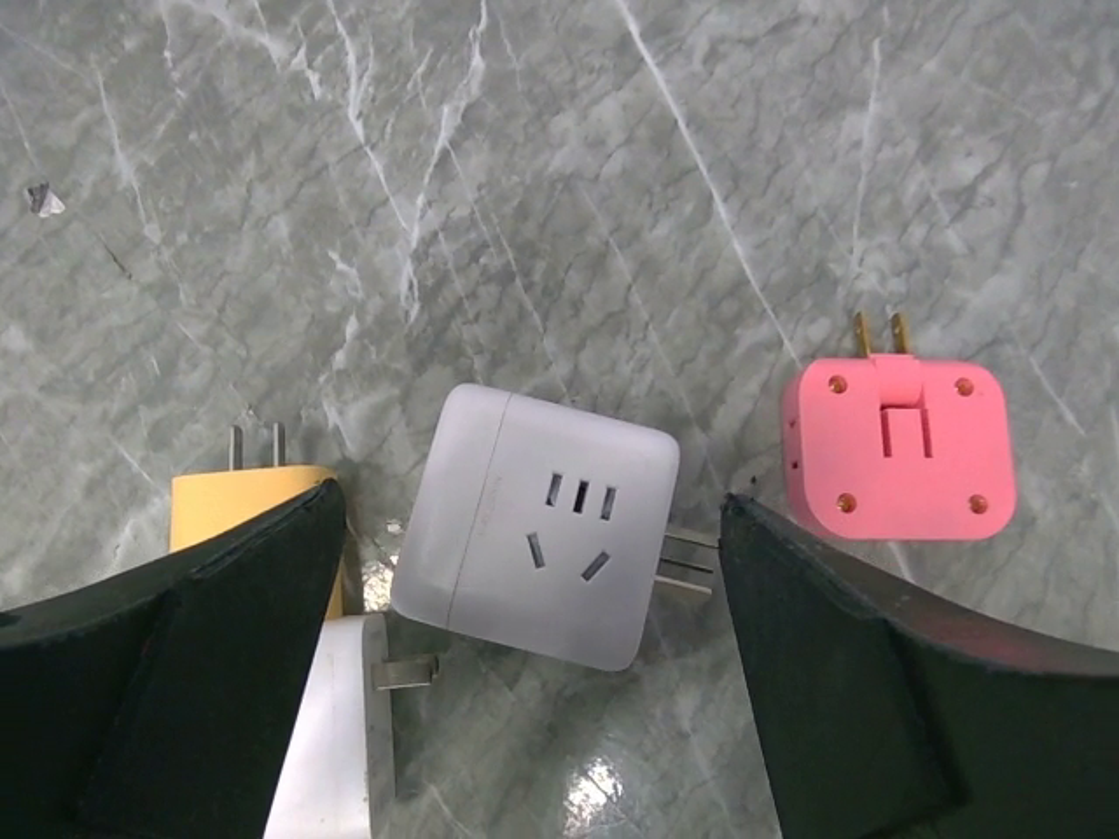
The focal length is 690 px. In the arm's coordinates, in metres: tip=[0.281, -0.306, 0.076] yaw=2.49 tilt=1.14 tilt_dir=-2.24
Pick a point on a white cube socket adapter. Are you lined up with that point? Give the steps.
White cube socket adapter: pixel (530, 551)
Spot straight below the gripper: (529, 509)
Gap right in the image ≈ 0.000 m
Gap up in the image ≈ -0.009 m
Image right, in the arm's axes = (cos(yaw), sin(yaw)) = (cos(2.49), sin(2.49)) = (-0.795, 0.606)
Image up, in the arm's axes = (-sin(yaw), cos(yaw)) = (-0.606, -0.795)
Move = gap right * image right + gap up * image up = 0.000 * (-0.795, 0.606) + (-0.009) * (-0.606, -0.795) = (0.005, 0.007) m
New position = tip + move = (0.281, -0.306) + (0.005, 0.007) = (0.286, -0.299) m
Length of the move = sqrt(0.005^2 + 0.007^2) = 0.009 m
Lined up (within 0.02 m)? 0.009 < 0.02, so yes
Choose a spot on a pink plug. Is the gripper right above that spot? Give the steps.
Pink plug: pixel (896, 436)
Spot straight below the gripper: (529, 509)
Gap right in the image ≈ 0.109 m
Gap up in the image ≈ 0.029 m
Image right, in the arm's axes = (cos(yaw), sin(yaw)) = (cos(2.49), sin(2.49)) = (-0.795, 0.606)
Image up, in the arm's axes = (-sin(yaw), cos(yaw)) = (-0.606, -0.795)
Move = gap right * image right + gap up * image up = 0.109 * (-0.795, 0.606) + 0.029 * (-0.606, -0.795) = (-0.104, 0.043) m
New position = tip + move = (0.281, -0.306) + (-0.104, 0.043) = (0.177, -0.263) m
Length of the move = sqrt((-0.104)^2 + 0.043^2) = 0.113 m
Lined up (within 0.02 m)? 0.113 >= 0.02, so no
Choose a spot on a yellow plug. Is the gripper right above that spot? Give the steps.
Yellow plug: pixel (212, 502)
Spot straight below the gripper: (529, 509)
Gap right in the image ≈ -0.084 m
Gap up in the image ≈ 0.004 m
Image right, in the arm's axes = (cos(yaw), sin(yaw)) = (cos(2.49), sin(2.49)) = (-0.795, 0.606)
Image up, in the arm's axes = (-sin(yaw), cos(yaw)) = (-0.606, -0.795)
Move = gap right * image right + gap up * image up = -0.084 * (-0.795, 0.606) + 0.004 * (-0.606, -0.795) = (0.064, -0.054) m
New position = tip + move = (0.281, -0.306) + (0.064, -0.054) = (0.345, -0.360) m
Length of the move = sqrt(0.064^2 + (-0.054)^2) = 0.084 m
Lined up (within 0.02 m)? 0.084 >= 0.02, so no
